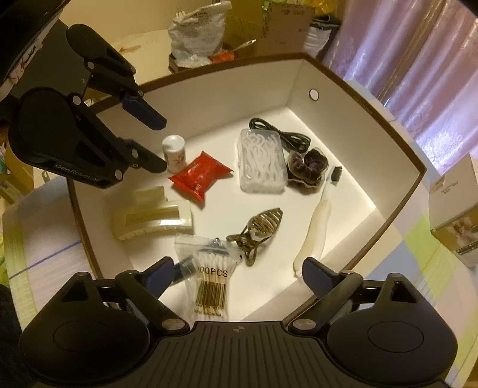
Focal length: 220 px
| the small white bottle measured width | 2.5 cm |
| the cream-handled brush distance to camera | 25.8 cm |
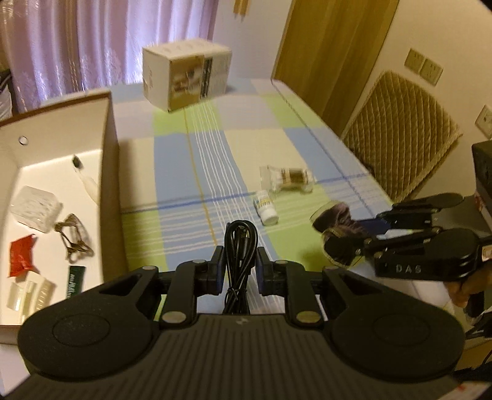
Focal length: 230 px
| the quilted chair distance to camera | 71.7 cm |
